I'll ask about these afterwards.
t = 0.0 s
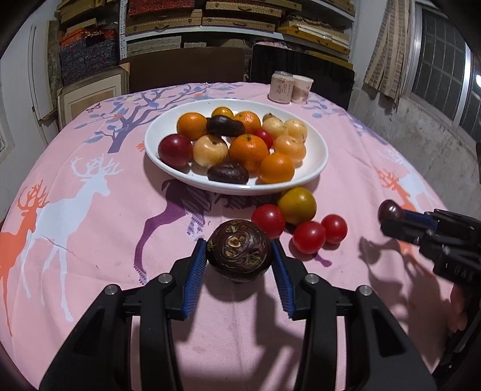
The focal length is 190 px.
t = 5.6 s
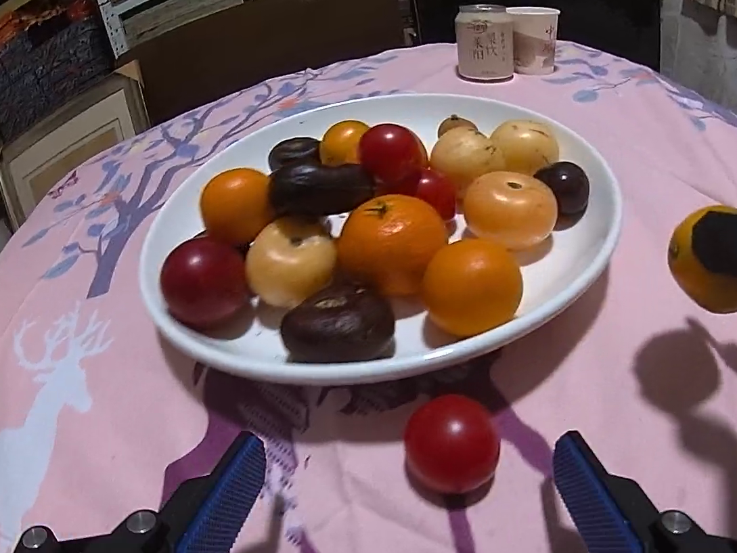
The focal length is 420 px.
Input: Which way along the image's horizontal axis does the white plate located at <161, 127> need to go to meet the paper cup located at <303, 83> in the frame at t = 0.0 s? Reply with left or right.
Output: Right
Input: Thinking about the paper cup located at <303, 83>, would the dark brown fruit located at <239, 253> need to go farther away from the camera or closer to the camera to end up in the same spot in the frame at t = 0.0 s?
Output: Farther
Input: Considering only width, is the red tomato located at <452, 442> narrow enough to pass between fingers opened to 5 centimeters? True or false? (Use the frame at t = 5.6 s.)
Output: True
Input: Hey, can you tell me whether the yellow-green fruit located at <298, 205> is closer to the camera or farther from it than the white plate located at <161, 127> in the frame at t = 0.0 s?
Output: Closer
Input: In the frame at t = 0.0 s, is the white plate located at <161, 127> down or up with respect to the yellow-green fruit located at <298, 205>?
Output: Up
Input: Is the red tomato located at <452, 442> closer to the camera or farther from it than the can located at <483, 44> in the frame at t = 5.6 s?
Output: Closer
